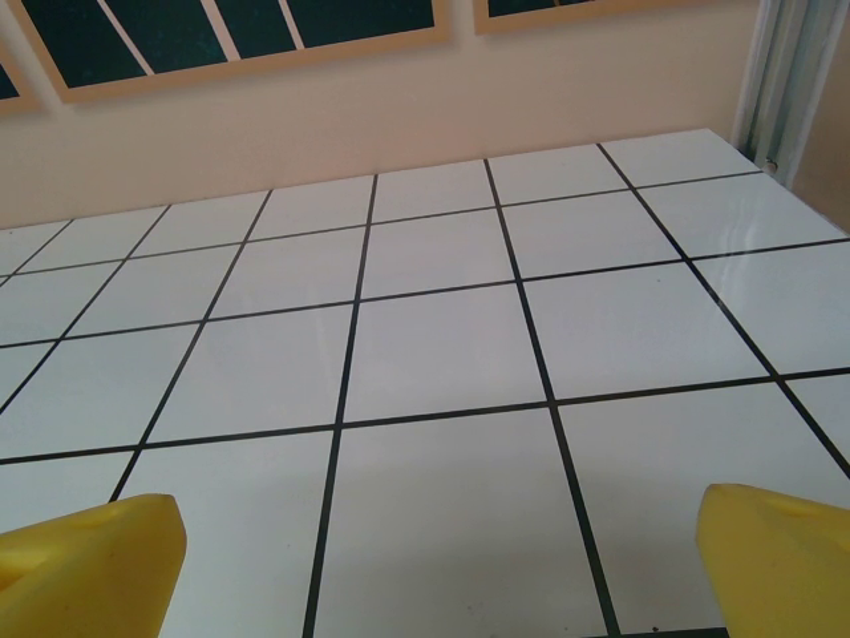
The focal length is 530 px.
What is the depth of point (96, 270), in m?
0.41
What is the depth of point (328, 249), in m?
0.38
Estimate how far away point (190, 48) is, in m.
0.42
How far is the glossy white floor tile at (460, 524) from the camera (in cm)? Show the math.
Actual size ≈ 9.5 cm
Edges: (329, 526), (576, 523)
Size in the image = √((576 - 329)² + (526 - 523)²) = 247 px
Depth = focal length × actual size / size in the image = 530 × 9.5 / 247 = 20.4 cm
